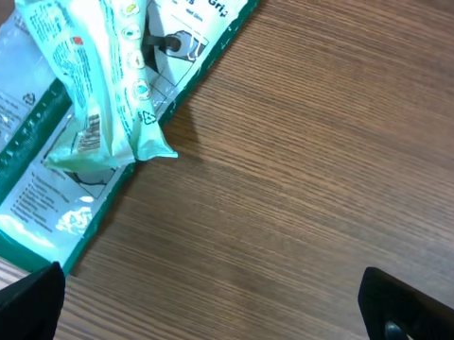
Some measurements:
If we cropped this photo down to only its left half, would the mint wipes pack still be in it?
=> yes
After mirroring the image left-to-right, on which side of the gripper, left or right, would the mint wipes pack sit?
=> right
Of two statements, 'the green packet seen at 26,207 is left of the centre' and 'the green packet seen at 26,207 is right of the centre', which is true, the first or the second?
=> the first
